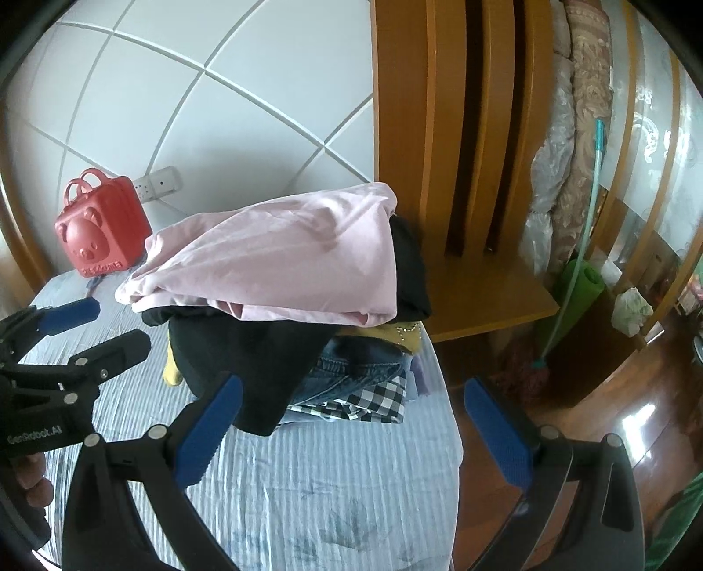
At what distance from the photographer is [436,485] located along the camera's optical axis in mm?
273

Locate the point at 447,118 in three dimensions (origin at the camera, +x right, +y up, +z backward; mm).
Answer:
(215, 393, -482)

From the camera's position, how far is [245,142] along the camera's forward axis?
0.620 metres

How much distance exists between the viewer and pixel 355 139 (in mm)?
658

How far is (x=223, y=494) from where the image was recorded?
0.815 ft

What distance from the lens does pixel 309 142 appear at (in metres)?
0.650

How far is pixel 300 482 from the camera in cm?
27.2

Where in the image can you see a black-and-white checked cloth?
[373,400]

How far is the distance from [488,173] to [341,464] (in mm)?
690

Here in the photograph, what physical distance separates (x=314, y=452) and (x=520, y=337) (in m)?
1.048

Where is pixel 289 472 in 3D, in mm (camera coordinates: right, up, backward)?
(-78, -222, -281)

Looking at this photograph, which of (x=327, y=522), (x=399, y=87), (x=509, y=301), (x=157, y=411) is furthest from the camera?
(x=509, y=301)

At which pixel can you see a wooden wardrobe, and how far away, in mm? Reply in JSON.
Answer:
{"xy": [461, 132], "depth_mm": 502}

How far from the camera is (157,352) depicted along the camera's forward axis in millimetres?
410

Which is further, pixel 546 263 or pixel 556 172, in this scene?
pixel 546 263

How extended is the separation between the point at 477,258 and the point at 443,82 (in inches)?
20.57

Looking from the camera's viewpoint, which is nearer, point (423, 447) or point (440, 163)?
point (423, 447)

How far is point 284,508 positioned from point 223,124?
0.835 m

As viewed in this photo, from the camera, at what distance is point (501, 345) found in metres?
1.033
